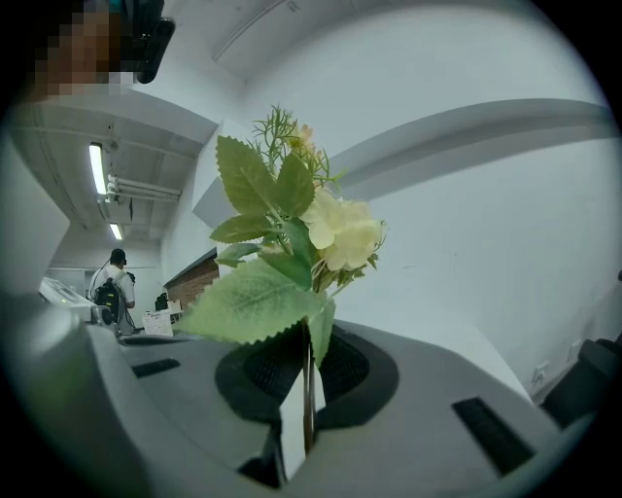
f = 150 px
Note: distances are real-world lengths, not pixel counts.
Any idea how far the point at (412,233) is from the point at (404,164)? 17.2 cm.
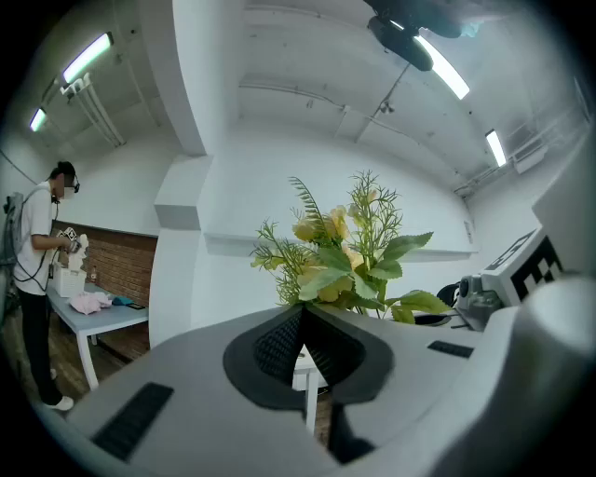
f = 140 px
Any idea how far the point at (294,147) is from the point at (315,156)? 26.9 cm.
